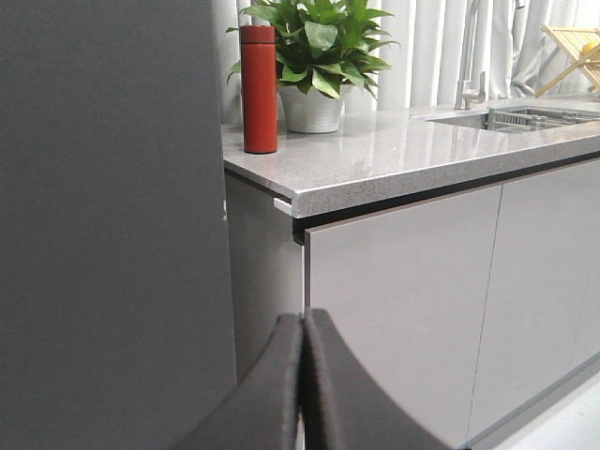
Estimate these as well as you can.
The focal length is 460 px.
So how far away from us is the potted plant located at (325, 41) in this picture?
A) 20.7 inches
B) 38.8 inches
B
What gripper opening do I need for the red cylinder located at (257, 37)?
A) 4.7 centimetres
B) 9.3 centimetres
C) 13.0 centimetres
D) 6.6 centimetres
D
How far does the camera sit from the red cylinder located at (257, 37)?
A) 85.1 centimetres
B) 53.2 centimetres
A
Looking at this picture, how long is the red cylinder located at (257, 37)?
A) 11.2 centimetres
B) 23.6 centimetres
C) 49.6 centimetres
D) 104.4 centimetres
B
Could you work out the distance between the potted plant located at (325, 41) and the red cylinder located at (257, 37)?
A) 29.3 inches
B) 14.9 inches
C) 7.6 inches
C
